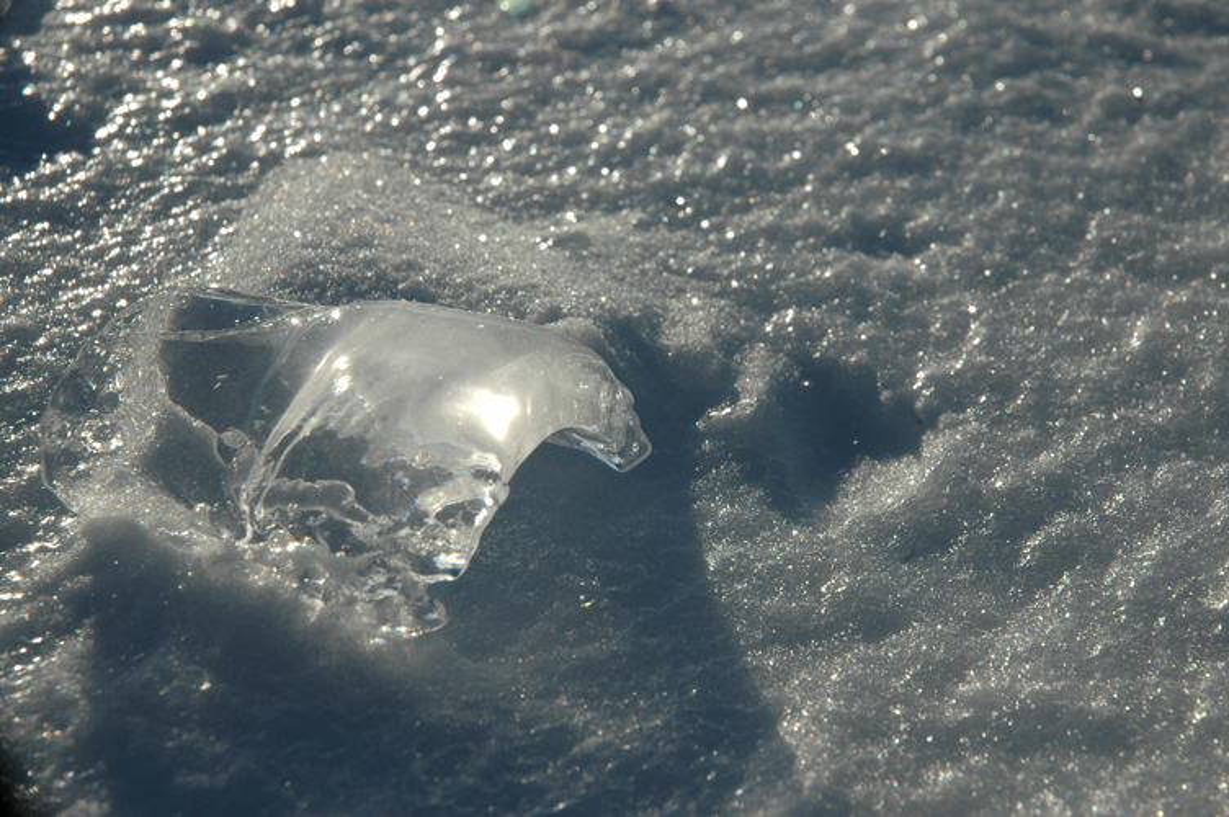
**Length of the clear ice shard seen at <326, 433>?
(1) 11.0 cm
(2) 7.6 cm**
1

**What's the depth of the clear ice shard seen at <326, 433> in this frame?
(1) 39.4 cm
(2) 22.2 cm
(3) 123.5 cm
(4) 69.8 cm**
2

